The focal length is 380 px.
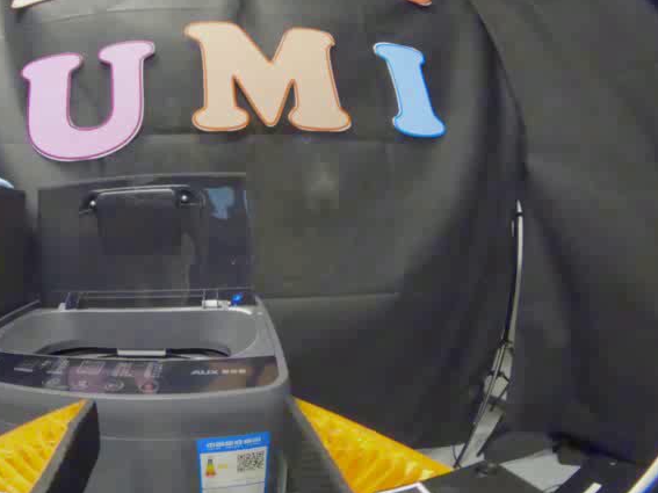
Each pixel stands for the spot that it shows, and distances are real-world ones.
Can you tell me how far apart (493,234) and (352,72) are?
57.3cm

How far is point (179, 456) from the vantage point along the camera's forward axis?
23.7 centimetres

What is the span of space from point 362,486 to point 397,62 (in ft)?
3.22

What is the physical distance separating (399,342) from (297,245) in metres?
0.36

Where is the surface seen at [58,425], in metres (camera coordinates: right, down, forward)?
(-0.090, 0.075, 0.095)

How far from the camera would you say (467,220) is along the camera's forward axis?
0.91 m

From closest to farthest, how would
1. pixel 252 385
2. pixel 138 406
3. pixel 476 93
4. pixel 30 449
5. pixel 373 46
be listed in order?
pixel 30 449
pixel 138 406
pixel 252 385
pixel 373 46
pixel 476 93

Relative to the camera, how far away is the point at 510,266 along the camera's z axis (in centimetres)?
100.7

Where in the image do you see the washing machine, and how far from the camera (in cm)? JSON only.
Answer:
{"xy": [132, 408], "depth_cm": 22.5}

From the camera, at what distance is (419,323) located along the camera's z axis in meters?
0.88

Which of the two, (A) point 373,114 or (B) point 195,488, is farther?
(A) point 373,114

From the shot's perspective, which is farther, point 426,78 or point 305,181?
point 426,78

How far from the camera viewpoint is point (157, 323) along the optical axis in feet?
1.42

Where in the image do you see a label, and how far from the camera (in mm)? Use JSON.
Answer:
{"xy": [232, 478], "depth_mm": 255}

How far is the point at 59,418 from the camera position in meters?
0.10

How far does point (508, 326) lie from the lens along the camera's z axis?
1.06 m

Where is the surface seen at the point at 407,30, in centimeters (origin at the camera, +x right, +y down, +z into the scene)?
(27.3, -65.1, 86.6)

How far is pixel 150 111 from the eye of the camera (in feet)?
2.13

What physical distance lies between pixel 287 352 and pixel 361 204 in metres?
0.38
